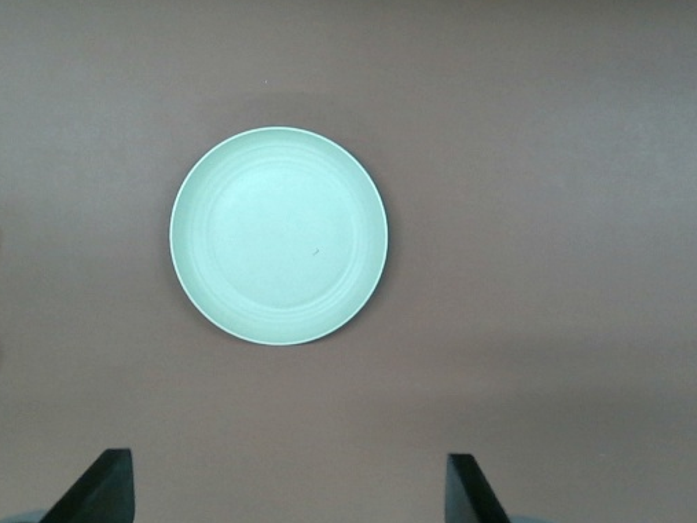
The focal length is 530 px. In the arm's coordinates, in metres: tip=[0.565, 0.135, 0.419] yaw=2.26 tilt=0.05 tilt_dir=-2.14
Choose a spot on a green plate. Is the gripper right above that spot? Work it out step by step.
Green plate: at (279, 237)
Spot straight below the gripper: (322, 301)
Error right in the image: about -0.044 m
Error up in the image: about 0.068 m
Image right, in the arm's axes = (cos(yaw), sin(yaw)) = (cos(2.26), sin(2.26)) = (-0.636, 0.772)
Image up, in the arm's axes = (-sin(yaw), cos(yaw)) = (-0.772, -0.636)
Move = error right * image right + error up * image up = -0.044 * (-0.636, 0.772) + 0.068 * (-0.772, -0.636) = (-0.025, -0.077) m
New position = tip + move = (0.565, 0.135) + (-0.025, -0.077) = (0.540, 0.058) m
Length of the move = sqrt((-0.025)^2 + (-0.077)^2) = 0.081 m
Lined up (within 0.02 m)? 0.081 >= 0.02, so no
